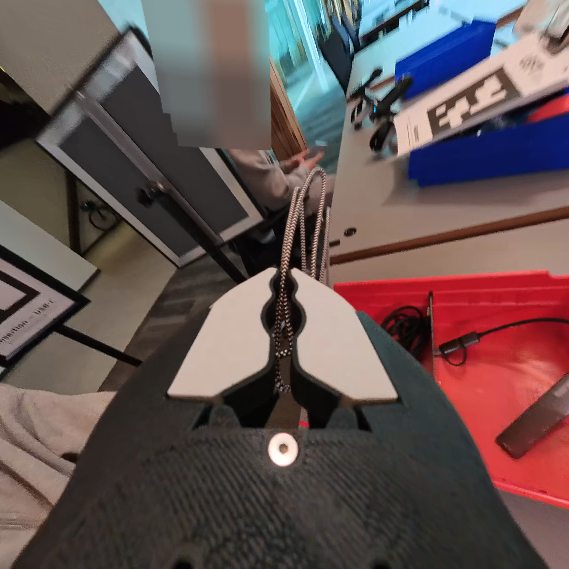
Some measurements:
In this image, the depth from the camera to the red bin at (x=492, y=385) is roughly 29.7 cm.
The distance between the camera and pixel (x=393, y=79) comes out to 122.0 cm.
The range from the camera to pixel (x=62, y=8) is 267.8 cm.
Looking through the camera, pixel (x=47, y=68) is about 317.2 cm away.
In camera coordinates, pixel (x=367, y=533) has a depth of 4.0 cm.
